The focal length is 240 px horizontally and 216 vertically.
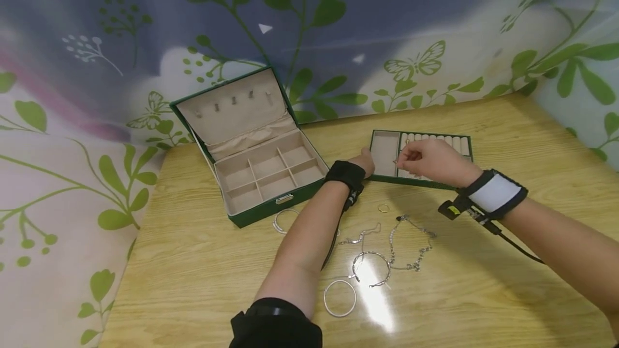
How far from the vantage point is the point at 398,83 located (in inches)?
22.00

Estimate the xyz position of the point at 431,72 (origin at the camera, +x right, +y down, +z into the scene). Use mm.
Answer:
(260, -240, 518)

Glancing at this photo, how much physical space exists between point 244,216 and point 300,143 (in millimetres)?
246

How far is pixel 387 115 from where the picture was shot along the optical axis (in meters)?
0.681

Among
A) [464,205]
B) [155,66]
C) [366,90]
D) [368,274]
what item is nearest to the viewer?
[464,205]

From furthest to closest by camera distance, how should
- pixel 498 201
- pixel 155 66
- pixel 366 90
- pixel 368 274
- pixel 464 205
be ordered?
1. pixel 366 90
2. pixel 155 66
3. pixel 368 274
4. pixel 464 205
5. pixel 498 201

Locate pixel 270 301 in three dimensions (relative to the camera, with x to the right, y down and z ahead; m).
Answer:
(-0.043, 0.156, 0.269)

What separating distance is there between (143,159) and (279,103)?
367 millimetres

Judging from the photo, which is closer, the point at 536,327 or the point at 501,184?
the point at 501,184

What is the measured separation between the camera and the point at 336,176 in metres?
0.426

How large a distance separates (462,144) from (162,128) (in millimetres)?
729

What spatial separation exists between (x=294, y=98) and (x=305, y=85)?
4.6cm

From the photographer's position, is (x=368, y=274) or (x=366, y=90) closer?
(x=368, y=274)

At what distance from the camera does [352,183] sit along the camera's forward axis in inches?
16.58

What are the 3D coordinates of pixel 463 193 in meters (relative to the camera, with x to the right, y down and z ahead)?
(0.206, 0.029, 0.326)

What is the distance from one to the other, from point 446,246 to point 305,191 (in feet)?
0.919

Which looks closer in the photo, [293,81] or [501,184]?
[501,184]

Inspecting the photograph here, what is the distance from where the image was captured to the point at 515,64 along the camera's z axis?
555 millimetres

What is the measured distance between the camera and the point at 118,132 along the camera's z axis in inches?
21.92

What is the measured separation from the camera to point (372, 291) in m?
0.402

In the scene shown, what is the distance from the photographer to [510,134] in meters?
0.566

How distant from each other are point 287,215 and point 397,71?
411mm

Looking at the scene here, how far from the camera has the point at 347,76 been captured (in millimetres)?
549
